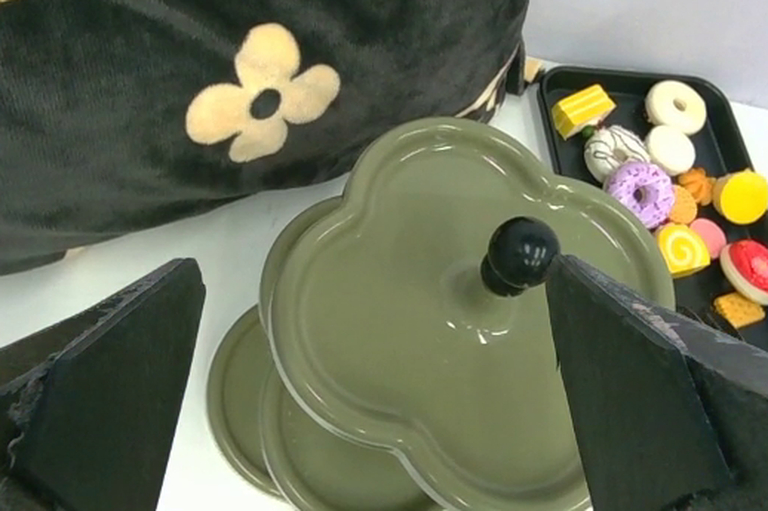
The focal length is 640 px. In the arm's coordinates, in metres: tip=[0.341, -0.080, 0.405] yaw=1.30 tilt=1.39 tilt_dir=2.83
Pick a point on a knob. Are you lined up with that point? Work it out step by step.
Knob: at (519, 254)
Where the gripper would land if lowered vertically: (301, 397)
Gap right in the image ≈ 0.077 m
Gap up in the image ≈ 0.045 m
Image right, in the arm's axes = (cos(yaw), sin(yaw)) = (cos(1.30), sin(1.30)) = (0.267, 0.964)
Image up, in the arm's axes = (-sin(yaw), cos(yaw)) = (-0.964, 0.267)
Move = gap right · image right + gap up · image up = 0.077 · (0.267, 0.964) + 0.045 · (-0.964, 0.267) = (-0.023, 0.086) m
New position = tip + move = (0.341, -0.080) + (-0.023, 0.086) = (0.318, 0.006) m
Distance to move = √((-0.023)² + 0.086²) = 0.089 m
Lined up (within 0.02 m)? 0.089 ≥ 0.02, so no
